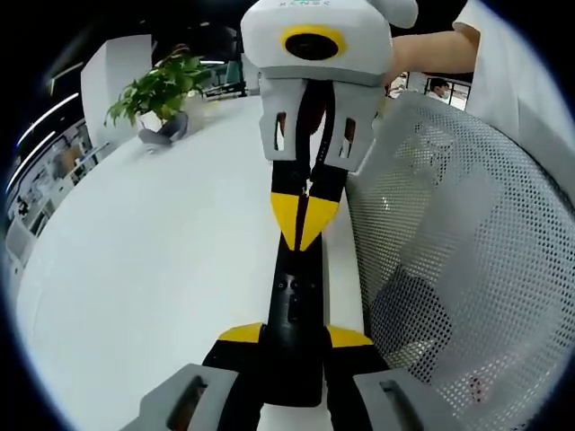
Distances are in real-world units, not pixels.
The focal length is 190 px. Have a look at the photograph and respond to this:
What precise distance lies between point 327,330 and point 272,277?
72 millimetres

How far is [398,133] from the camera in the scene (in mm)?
182

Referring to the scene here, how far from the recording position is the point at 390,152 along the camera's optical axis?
0.194 m

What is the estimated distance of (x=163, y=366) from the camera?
9.2 centimetres

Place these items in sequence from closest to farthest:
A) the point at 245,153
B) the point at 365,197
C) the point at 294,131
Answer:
the point at 294,131 → the point at 365,197 → the point at 245,153

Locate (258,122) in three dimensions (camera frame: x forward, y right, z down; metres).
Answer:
(0.498, -0.119, -0.328)

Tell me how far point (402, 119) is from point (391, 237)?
14.5 cm

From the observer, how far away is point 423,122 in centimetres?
14.8

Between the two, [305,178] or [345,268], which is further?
[345,268]

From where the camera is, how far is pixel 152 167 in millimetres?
326

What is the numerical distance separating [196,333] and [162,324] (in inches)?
1.44

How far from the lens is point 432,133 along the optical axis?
0.139 metres

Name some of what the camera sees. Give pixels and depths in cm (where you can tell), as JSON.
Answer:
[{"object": "white table", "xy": [153, 260], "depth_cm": 16.1}, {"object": "potted plant", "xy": [162, 90]}, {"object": "long black remote", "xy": [296, 301], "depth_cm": 13.4}]

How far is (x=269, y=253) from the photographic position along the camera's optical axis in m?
0.173

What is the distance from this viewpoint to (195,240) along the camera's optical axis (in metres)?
0.182

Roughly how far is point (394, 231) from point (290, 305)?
0.121 meters

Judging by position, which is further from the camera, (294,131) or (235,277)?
(235,277)

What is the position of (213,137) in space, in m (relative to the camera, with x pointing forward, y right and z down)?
(0.420, -0.221, -0.245)
